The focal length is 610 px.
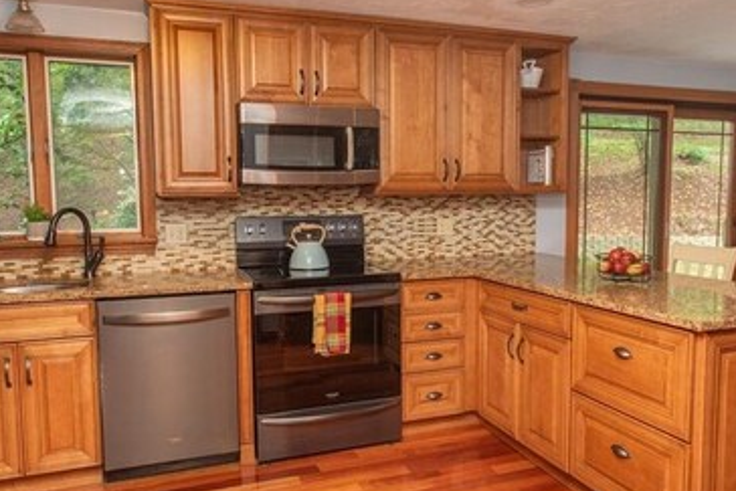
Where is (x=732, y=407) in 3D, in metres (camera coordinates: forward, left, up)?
(1.99, -1.20, -0.53)

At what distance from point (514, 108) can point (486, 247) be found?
0.90 metres

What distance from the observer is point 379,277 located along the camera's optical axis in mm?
3100

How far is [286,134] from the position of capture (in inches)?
124

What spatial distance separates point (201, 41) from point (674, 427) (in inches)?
105

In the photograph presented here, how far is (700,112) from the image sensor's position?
14.8 feet

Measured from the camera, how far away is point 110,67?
10.7 feet

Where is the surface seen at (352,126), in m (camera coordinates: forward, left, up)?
(3.23, 0.08, 0.63)

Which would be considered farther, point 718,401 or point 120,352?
point 120,352

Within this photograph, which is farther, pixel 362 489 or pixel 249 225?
pixel 249 225

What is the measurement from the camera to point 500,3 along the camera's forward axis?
3.02 meters

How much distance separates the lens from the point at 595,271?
306 cm

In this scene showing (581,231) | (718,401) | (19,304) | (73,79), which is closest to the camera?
(718,401)

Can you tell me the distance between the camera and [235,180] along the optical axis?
3.12m

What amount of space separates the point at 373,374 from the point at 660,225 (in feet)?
8.54

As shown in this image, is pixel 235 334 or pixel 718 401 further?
pixel 235 334

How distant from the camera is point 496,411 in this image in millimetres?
3163

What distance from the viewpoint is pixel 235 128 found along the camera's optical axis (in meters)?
3.10

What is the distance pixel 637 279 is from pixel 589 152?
180cm

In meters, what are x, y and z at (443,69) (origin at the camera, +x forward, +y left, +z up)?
(3.42, -0.43, 0.99)

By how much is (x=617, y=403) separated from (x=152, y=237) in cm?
240

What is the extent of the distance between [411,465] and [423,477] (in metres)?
0.14

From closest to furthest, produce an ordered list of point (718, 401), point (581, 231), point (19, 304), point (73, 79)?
point (718, 401) < point (19, 304) < point (73, 79) < point (581, 231)
